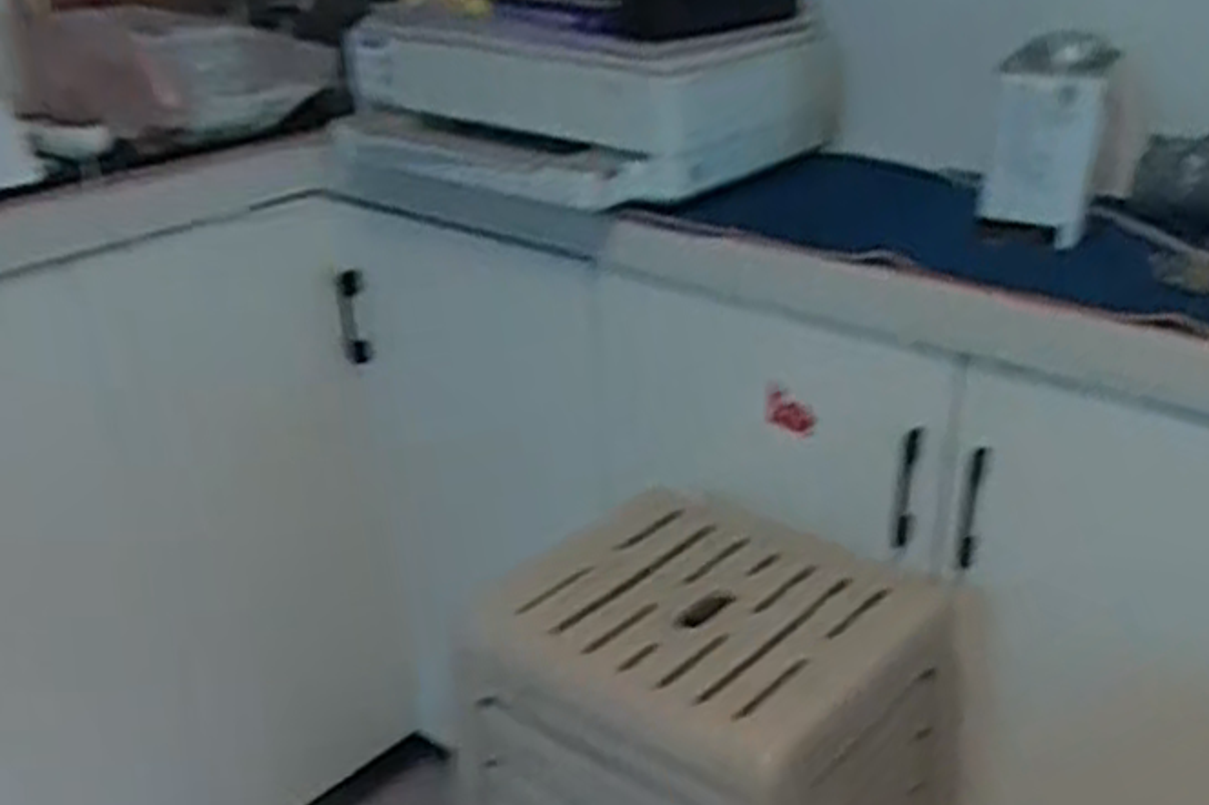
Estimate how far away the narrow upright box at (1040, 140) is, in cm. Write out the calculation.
Opposite edges: (1065, 30), (1024, 229)
True size ≈ 15.8 cm
Size in pixels = √((1065 − 1024)² + (229 − 30)²) = 203 px
Focal length ≈ 1220 px
Distance = focal length × true size ÷ size in pixels = 1220 × 15.8 ÷ 203 = 95.0 cm
